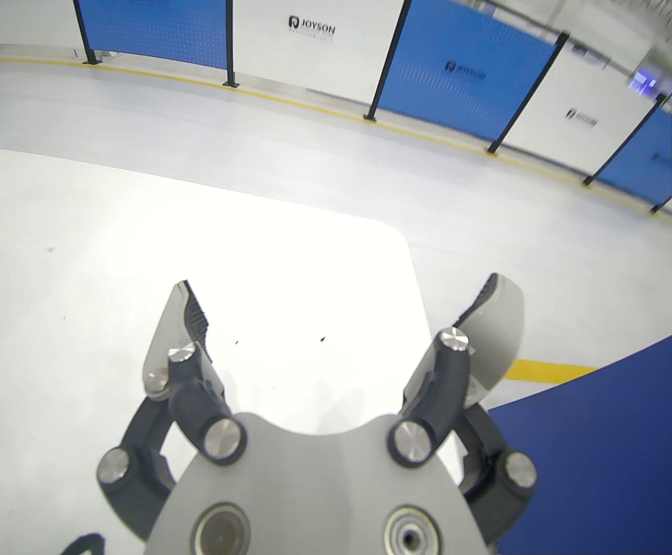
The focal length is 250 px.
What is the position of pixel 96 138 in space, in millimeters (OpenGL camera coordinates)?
(-1376, 801, -1417)

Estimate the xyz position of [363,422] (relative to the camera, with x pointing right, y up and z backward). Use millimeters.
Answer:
(36, -146, -238)

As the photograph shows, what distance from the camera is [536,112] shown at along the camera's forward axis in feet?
7.350

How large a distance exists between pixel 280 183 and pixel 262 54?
60.40 inches

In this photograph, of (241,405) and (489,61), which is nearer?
(241,405)

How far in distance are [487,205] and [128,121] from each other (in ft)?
8.634

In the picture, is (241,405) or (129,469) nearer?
(129,469)

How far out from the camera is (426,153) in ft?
7.301

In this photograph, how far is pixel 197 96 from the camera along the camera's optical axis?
2009 mm

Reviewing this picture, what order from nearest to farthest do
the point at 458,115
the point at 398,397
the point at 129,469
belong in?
the point at 129,469 → the point at 398,397 → the point at 458,115

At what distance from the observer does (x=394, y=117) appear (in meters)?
2.456

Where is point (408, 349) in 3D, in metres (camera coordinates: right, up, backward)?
(0.099, -0.095, -0.299)

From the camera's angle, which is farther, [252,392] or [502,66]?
[502,66]

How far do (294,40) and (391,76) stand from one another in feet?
2.931

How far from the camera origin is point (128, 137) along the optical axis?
1484 millimetres

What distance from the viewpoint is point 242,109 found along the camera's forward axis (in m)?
2.014

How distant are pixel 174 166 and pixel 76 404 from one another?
1526mm

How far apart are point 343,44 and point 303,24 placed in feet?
1.154

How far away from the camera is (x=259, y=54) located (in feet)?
6.883

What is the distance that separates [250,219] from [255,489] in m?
0.375

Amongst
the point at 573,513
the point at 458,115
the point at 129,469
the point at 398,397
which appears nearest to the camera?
the point at 129,469

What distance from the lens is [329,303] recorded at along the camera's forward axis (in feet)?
1.047

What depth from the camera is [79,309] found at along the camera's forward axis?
0.249 m
